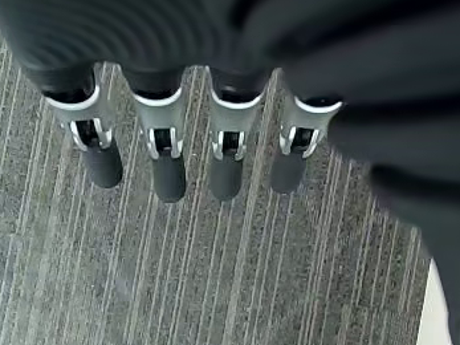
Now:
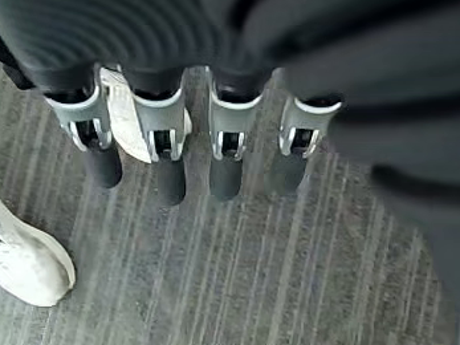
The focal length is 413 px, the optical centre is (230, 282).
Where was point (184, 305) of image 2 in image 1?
[142, 286]
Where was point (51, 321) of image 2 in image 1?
[1, 309]
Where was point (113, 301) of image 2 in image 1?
[66, 285]
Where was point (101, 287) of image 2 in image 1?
[53, 271]
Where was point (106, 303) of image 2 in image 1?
[60, 287]
